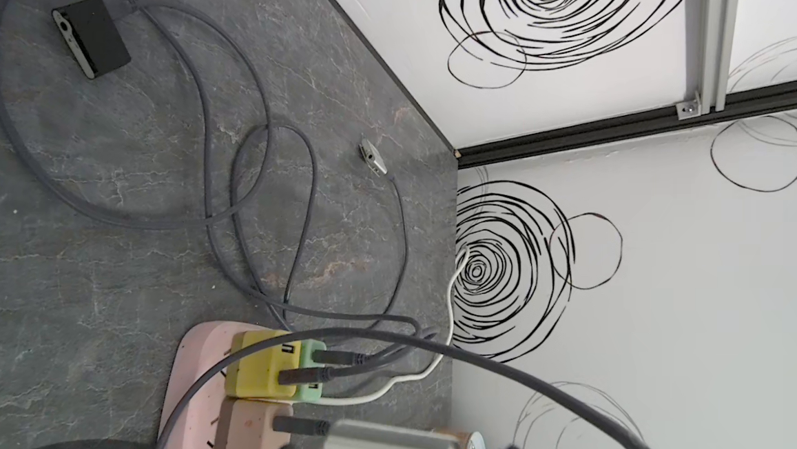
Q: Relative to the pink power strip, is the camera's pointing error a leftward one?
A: no
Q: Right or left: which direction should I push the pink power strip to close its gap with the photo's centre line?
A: right
